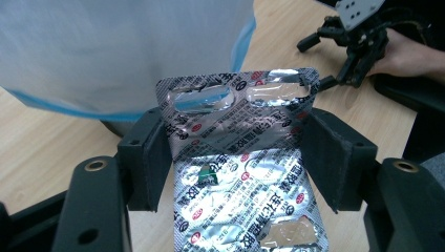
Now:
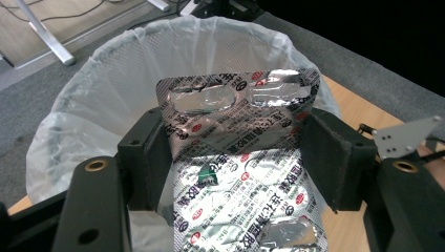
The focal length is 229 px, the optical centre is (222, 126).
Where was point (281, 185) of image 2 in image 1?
moved
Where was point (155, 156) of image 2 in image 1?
on the gripper
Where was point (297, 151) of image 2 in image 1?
moved
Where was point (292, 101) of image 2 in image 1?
moved
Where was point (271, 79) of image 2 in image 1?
moved
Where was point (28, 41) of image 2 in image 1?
out of view
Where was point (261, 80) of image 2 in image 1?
moved
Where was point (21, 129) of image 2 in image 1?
out of view
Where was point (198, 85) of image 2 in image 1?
moved
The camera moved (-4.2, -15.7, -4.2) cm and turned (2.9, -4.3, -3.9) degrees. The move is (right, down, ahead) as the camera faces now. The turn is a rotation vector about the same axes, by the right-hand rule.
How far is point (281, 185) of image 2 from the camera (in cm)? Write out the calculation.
Same point in image 1: it moved, so can't triangulate
Estimated depth ≈ 9.6 cm
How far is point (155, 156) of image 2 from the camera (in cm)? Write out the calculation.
Same point in image 1: it moves with the camera, so can't triangulate
Estimated depth ≈ 8.7 cm
